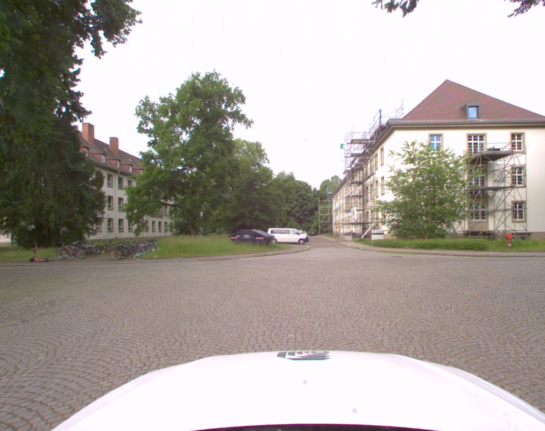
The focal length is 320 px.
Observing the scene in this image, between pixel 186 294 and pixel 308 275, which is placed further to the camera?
pixel 308 275

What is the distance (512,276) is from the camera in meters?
9.26

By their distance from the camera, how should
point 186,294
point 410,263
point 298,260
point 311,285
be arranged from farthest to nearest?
point 298,260 → point 410,263 → point 311,285 → point 186,294

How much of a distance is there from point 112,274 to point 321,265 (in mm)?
8311

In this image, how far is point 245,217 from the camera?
212ft

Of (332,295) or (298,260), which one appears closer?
(332,295)

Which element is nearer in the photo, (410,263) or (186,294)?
(186,294)

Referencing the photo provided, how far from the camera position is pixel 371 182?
43.2 metres

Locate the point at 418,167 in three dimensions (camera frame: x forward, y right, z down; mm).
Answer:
(25980, 12297, -3953)

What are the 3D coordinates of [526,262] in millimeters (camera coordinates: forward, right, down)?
(12920, 11090, 1997)

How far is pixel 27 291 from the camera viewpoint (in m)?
9.64

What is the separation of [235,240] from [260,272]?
606 inches

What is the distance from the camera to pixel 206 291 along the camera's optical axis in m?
8.34

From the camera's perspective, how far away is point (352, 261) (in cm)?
1489

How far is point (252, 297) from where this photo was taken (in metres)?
7.39

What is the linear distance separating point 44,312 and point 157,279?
4.03 meters

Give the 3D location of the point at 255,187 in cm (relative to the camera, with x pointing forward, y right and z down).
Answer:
(5796, -281, -484)

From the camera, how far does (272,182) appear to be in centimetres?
6394

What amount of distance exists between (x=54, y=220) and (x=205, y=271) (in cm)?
1845

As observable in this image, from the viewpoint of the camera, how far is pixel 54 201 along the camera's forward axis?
85.3 feet

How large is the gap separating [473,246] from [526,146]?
18580 millimetres

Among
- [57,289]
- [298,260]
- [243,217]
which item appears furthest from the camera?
[243,217]

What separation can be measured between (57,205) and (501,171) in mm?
40173
